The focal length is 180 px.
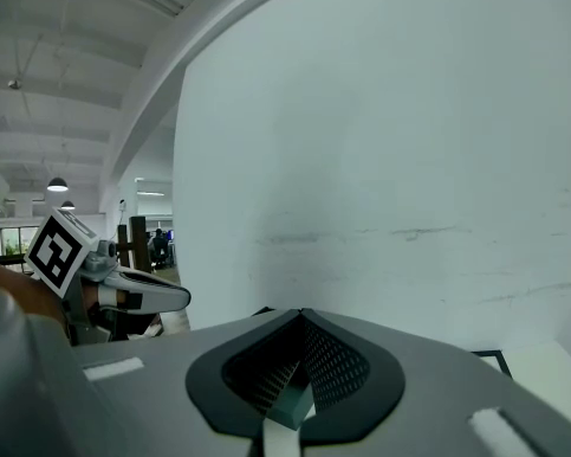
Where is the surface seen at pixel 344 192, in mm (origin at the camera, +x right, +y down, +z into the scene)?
(128, -79, 370)

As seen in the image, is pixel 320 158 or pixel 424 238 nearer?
pixel 424 238

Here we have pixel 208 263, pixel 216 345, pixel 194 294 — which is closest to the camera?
pixel 216 345

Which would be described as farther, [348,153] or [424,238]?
[348,153]

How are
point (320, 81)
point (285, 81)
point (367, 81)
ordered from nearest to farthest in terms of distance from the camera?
point (367, 81), point (320, 81), point (285, 81)

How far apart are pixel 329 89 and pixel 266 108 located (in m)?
0.196

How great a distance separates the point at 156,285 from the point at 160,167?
5.261m

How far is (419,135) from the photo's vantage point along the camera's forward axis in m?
0.272

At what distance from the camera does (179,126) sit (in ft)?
2.632

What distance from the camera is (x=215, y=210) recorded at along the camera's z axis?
2.045 feet

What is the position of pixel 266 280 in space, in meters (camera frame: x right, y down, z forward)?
(-0.056, 0.149, 0.510)

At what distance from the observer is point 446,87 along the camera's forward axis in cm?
22.0

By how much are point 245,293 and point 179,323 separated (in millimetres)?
2167

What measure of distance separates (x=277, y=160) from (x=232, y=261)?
1.156 ft

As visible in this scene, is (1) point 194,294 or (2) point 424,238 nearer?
(2) point 424,238

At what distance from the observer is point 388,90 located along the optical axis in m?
0.291

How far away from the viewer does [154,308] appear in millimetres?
174

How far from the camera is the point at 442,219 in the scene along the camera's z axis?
0.860 feet

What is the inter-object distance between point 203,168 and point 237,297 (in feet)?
1.637

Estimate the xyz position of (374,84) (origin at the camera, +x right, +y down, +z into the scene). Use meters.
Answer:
(0.192, -0.325, 0.305)

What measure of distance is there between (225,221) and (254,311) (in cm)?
31.2

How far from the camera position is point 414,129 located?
27.5 cm

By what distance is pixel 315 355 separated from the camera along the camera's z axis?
0.288ft
